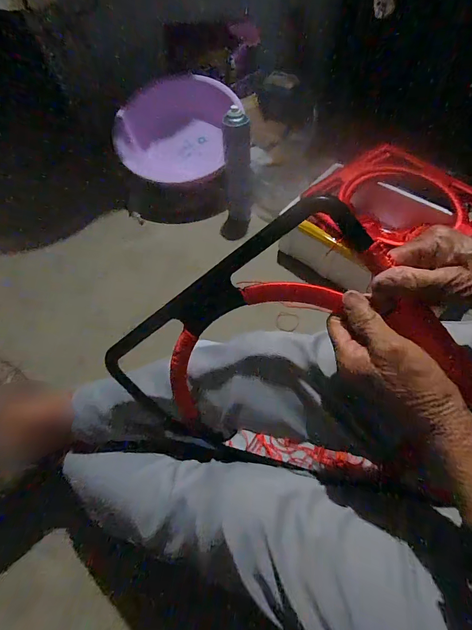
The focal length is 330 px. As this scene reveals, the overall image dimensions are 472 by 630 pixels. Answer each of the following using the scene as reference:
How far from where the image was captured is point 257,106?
3.387ft

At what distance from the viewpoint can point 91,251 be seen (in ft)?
2.923

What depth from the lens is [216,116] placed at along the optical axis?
3.316ft

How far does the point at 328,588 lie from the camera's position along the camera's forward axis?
30.7cm

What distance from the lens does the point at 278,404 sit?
37.4 centimetres

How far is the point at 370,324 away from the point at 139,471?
34.6 centimetres

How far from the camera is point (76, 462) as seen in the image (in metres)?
0.503

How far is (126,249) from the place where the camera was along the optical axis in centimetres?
92.7

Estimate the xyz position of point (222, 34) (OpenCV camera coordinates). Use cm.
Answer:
(-4.0, -81.3, 83.1)

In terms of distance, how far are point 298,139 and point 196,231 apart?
0.496 metres

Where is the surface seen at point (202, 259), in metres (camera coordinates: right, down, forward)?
(-0.095, -0.178, 0.983)

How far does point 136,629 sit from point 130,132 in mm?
1119

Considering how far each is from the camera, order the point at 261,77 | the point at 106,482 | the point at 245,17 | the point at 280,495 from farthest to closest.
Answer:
the point at 261,77 → the point at 245,17 → the point at 106,482 → the point at 280,495

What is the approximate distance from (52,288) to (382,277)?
2.674 ft

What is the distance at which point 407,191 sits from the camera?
2.498 ft

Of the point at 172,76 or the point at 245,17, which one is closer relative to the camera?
the point at 245,17

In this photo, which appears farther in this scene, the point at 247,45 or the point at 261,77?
the point at 261,77

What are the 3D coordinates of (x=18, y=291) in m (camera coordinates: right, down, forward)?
(-0.506, -0.067, 0.811)

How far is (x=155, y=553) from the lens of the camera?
0.356 meters

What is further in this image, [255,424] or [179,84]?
[179,84]

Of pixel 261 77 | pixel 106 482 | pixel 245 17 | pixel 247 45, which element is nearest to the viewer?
pixel 106 482

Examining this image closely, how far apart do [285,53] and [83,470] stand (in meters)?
1.144

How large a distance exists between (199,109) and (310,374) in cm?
99.3
